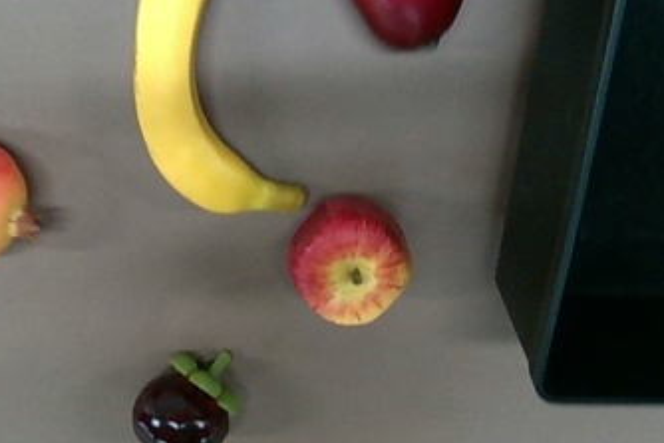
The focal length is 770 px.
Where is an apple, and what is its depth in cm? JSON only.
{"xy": [348, 251], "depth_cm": 41.7}
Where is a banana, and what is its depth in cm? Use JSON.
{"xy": [193, 159], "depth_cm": 42.8}
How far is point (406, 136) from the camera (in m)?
0.454
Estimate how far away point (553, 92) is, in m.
0.388
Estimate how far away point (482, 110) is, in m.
0.447
